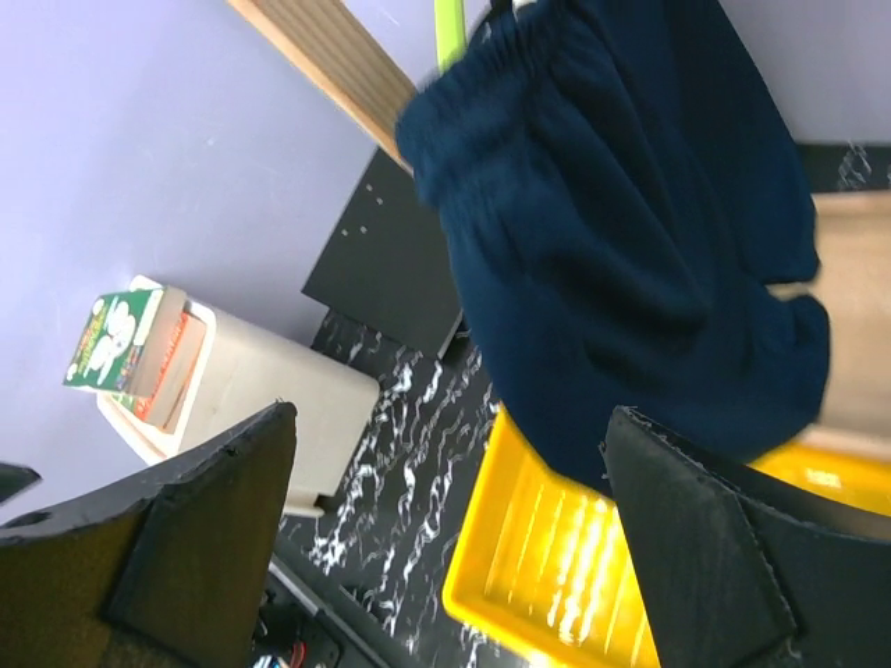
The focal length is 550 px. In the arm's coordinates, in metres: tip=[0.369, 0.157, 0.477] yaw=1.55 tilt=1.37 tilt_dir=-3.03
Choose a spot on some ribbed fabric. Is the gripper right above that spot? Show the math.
Ribbed fabric: at (604, 160)
Where the gripper would land: (725, 546)
Error right in the image ≈ 0.037 m, after correcting for the viewing angle (in raw pixels, the point is left of the landing spot)
Error up in the image ≈ 0.133 m
Image right, in the arm's axes = (cos(yaw), sin(yaw)) = (cos(1.55), sin(1.55)) = (0.021, 1.000)
Image up, in the arm's axes = (-sin(yaw), cos(yaw)) = (-1.000, 0.021)
Move = error right × image right + error up × image up = 0.037 × (0.021, 1.000) + 0.133 × (-1.000, 0.021) = (-0.132, 0.040) m
Target = tip + move = (0.369, 0.157) + (-0.132, 0.040) = (0.237, 0.197) m
Distance to move = √((-0.132)² + 0.040²) = 0.138 m
Lined up (within 0.02 m)? 0.138 ≥ 0.02, so no
